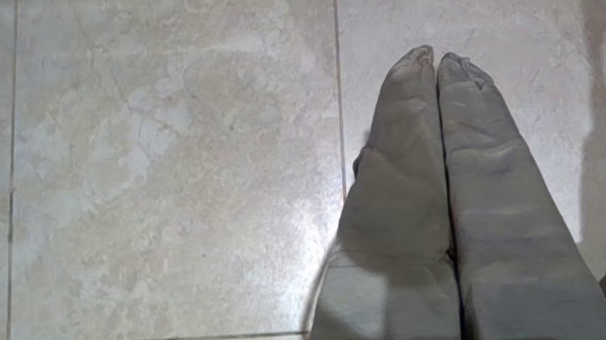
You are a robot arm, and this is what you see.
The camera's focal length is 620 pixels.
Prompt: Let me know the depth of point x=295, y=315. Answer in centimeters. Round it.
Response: 63 cm.

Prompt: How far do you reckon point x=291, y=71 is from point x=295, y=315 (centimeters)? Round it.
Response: Straight line: 24 cm.

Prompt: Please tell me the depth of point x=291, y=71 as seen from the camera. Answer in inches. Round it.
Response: The depth is 25 in.

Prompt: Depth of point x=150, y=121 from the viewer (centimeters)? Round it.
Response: Estimated at 66 cm.

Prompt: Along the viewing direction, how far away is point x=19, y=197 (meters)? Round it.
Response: Somewhere near 0.67 m.

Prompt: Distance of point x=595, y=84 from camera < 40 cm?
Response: nope

